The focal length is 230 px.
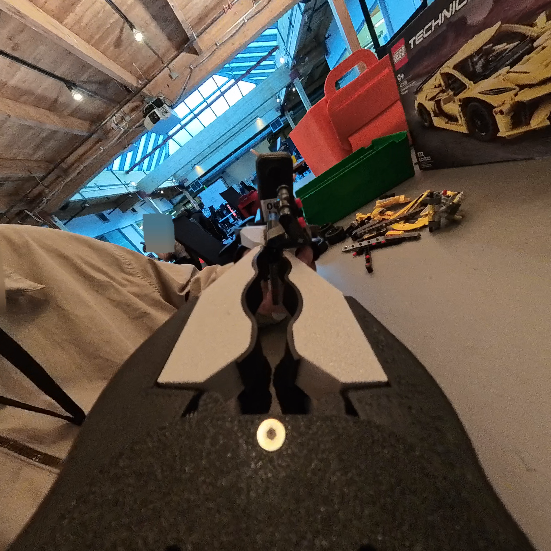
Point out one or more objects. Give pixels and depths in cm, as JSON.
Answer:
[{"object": "beam", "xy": [274, 283], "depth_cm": 14.6}, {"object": "toy car box", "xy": [477, 89], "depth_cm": 36.2}, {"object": "green bin", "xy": [358, 184], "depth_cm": 57.0}, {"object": "red case", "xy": [351, 110], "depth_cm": 68.6}]

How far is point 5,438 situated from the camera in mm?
219

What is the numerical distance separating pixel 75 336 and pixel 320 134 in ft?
2.651

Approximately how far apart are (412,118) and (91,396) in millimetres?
746

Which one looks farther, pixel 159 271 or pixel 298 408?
pixel 159 271

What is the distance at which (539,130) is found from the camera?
12.63 inches

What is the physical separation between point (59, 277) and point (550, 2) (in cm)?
68.7

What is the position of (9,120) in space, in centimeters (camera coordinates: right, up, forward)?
(-367.2, 213.8, 318.6)

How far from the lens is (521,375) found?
160 mm

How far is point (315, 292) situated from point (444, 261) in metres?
0.269

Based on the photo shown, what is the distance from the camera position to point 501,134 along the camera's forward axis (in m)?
0.365

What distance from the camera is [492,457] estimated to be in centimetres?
13.8

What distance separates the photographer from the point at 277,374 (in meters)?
0.288

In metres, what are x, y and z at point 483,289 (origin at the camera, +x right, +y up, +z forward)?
(0.205, -0.013, 0.228)

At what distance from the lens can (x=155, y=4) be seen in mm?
3136

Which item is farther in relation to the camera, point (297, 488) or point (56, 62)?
point (56, 62)

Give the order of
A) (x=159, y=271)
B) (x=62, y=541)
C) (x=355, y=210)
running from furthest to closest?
(x=355, y=210) > (x=159, y=271) > (x=62, y=541)

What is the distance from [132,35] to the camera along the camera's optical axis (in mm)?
3338
